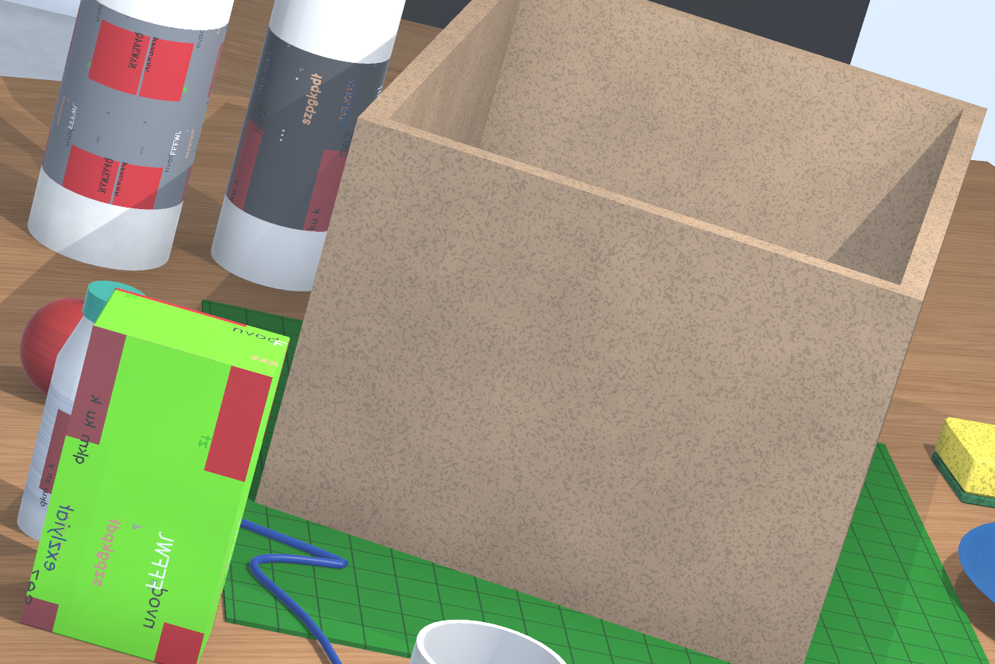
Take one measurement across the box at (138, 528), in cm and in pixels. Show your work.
Actual size ≈ 16.6 cm
Edge pixels: (107, 647), (197, 311)
Size in pixels = √((197 - 107)² + (647 - 311)²) = 348 px
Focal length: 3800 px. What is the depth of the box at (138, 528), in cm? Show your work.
Distance = focal length · actual size / size in pixels = 3800 · 16.6 / 348 = 181.3 cm
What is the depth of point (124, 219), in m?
2.26
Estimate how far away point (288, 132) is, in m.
2.28
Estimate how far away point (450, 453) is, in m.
1.97
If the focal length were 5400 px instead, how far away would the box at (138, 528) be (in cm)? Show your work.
Distance = focal length · actual size / size in pixels = 5400 · 16.6 / 348 = 257.6 cm
